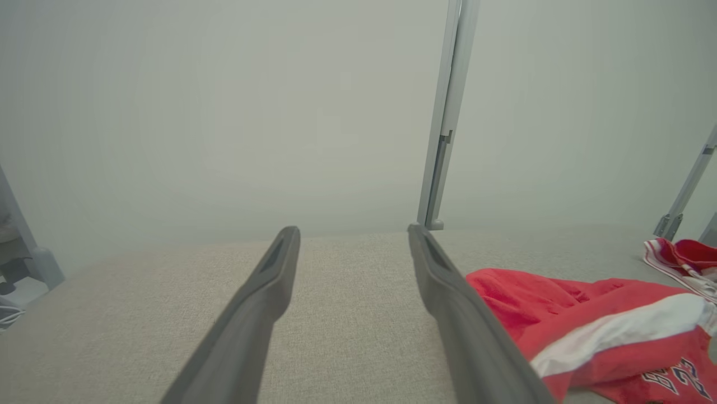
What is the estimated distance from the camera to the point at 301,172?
0.683 metres

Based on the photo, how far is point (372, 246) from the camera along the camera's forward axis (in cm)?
44.1

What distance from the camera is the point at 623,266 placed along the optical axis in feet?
1.331

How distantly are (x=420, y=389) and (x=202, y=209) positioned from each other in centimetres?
64.6

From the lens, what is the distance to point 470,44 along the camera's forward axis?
643mm

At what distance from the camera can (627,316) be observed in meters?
0.229

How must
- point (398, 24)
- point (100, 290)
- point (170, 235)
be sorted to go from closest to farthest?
point (100, 290) → point (398, 24) → point (170, 235)

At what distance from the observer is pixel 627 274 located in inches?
15.19

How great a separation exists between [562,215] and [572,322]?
0.855m

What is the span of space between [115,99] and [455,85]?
2.498 feet

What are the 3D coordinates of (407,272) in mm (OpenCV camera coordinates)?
(65, 80, 371)

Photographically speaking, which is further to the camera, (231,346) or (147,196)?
(147,196)

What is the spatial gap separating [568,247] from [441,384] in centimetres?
37.0

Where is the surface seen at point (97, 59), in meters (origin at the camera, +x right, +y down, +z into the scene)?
(-0.515, -0.302, 0.505)

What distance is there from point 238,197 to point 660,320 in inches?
29.05

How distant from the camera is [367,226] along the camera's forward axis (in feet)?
2.581

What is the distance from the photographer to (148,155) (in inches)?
23.54

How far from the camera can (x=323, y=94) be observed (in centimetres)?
62.1

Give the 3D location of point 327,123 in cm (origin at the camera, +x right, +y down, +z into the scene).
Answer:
(-7.6, -21.4, 64.9)

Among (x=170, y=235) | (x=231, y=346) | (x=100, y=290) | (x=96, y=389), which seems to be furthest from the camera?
(x=170, y=235)

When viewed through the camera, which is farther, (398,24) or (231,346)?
(398,24)

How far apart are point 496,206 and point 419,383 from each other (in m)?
0.746
